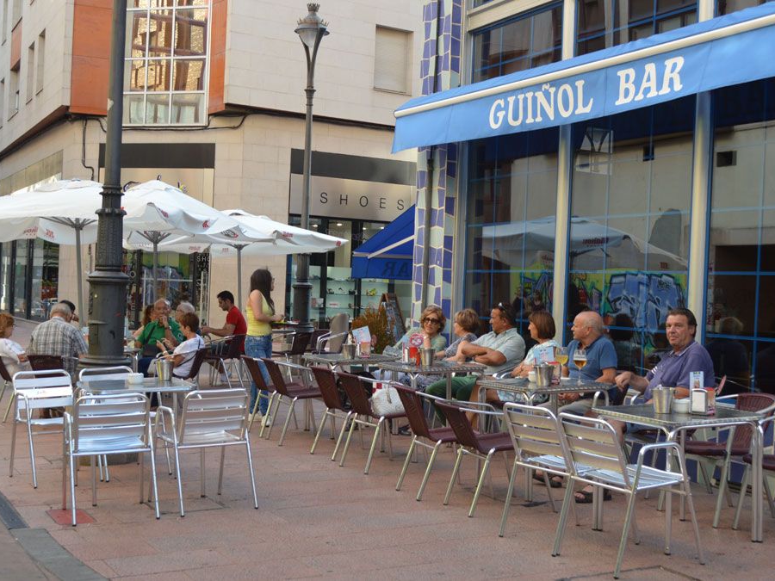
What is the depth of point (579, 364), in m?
8.266
